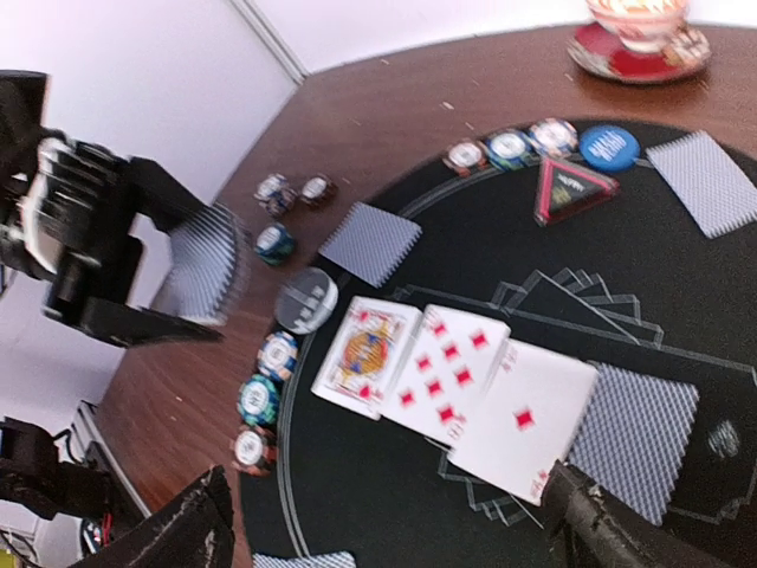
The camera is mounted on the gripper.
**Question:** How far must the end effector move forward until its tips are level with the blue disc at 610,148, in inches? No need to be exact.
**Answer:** Estimated 9 inches.

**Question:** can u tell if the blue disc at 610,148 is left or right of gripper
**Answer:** Pretty sure it's right.

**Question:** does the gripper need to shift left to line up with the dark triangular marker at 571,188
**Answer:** no

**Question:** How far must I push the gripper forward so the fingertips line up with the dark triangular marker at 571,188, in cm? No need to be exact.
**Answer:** Close to 22 centimetres.

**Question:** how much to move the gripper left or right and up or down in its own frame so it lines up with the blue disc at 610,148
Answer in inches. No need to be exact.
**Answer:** The gripper should go 7 inches right and 3 inches up.

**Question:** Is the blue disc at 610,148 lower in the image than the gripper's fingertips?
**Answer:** No.

